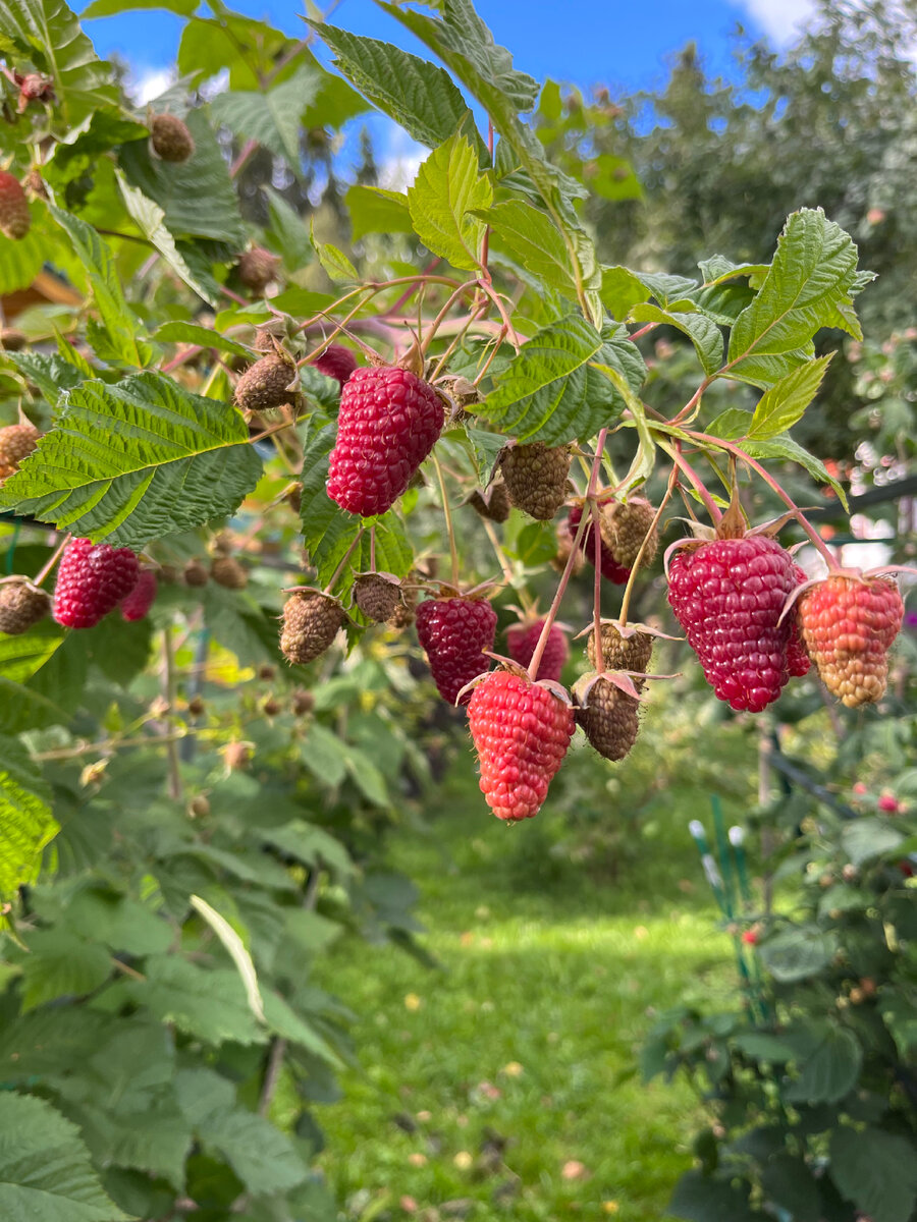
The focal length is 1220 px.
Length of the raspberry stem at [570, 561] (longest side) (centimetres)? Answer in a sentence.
The real-world length of the raspberry stem at [570, 561] comes to approximately 4.7 centimetres.
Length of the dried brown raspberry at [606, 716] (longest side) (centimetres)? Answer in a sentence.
The real-world length of the dried brown raspberry at [606, 716] comes to approximately 1.6 centimetres.
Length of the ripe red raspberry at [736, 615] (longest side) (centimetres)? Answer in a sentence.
The real-world length of the ripe red raspberry at [736, 615] comes to approximately 3.0 centimetres.
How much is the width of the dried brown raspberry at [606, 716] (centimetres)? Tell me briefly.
The dried brown raspberry at [606, 716] measures 1.1 centimetres across.
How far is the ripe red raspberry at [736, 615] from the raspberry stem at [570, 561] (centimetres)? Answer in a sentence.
As the crow flies, the ripe red raspberry at [736, 615] to the raspberry stem at [570, 561] is 3.1 centimetres.
